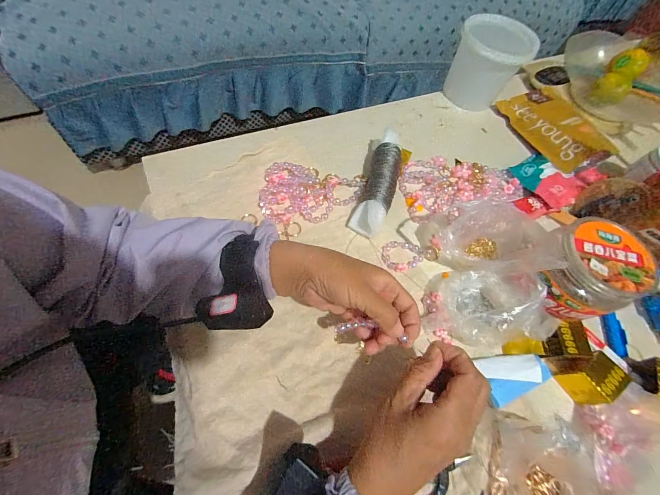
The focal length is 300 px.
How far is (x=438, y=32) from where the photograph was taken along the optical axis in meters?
0.976

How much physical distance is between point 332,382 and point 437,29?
3.711 feet

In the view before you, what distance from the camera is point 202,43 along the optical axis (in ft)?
2.545

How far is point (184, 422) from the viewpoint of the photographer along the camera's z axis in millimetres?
316

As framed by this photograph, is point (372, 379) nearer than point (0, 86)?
Yes

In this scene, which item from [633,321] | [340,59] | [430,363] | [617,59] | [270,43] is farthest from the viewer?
[340,59]

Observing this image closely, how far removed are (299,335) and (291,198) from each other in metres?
0.190

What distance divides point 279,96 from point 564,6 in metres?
1.156

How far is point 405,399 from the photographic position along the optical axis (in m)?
0.250

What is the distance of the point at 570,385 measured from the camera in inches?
13.61

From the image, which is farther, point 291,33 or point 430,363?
point 291,33

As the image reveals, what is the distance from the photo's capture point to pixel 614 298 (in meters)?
0.318

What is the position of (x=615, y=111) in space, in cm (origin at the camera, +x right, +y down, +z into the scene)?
(53.7, -25.6, 55.9)

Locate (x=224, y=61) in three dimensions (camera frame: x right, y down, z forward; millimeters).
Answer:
(-290, -511, 817)

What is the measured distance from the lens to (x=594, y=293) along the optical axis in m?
0.323

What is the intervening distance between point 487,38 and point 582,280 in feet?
1.488

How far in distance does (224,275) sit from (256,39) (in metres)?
0.812

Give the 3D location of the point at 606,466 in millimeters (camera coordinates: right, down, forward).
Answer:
(293, 232, 315)

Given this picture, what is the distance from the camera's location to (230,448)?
11.39 inches

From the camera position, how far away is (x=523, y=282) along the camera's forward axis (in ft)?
1.148

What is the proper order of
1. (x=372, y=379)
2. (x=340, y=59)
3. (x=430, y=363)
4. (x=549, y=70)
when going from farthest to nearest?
(x=340, y=59)
(x=549, y=70)
(x=372, y=379)
(x=430, y=363)

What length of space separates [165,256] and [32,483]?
0.607 ft

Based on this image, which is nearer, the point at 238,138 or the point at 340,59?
the point at 238,138
